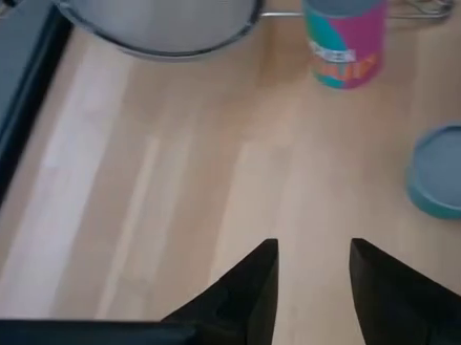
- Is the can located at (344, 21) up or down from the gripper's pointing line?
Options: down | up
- up
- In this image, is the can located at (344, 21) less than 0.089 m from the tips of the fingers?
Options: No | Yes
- No
